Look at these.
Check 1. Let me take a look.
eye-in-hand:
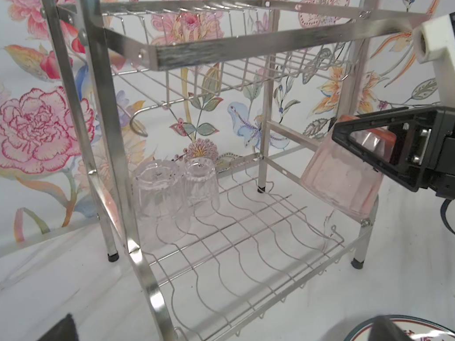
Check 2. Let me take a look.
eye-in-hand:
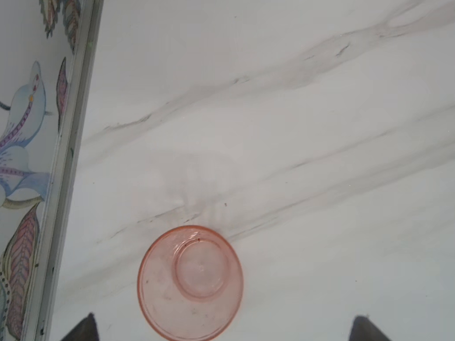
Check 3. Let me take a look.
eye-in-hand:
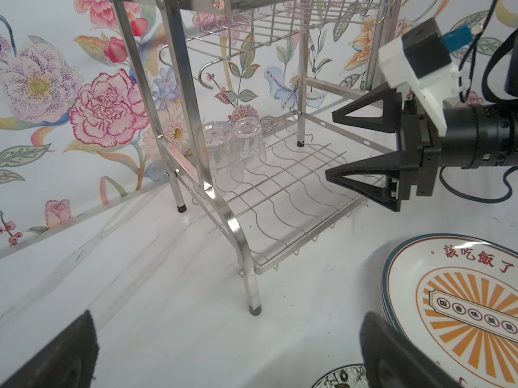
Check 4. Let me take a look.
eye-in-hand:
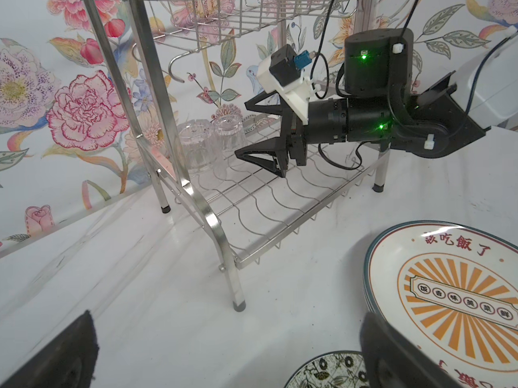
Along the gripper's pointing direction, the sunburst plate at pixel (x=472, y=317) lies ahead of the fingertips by 13 cm.
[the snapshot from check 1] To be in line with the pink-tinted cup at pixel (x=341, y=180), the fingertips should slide 12 cm to the right.
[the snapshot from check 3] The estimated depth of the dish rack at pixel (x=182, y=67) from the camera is 23 cm.
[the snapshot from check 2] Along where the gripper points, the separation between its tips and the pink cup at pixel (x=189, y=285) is 14 cm.
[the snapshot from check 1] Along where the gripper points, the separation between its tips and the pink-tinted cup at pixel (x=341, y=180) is 19 cm.
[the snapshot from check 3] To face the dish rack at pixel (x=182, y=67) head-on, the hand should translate 4 cm to the left and 6 cm up.
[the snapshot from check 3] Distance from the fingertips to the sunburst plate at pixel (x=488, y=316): 36 cm.
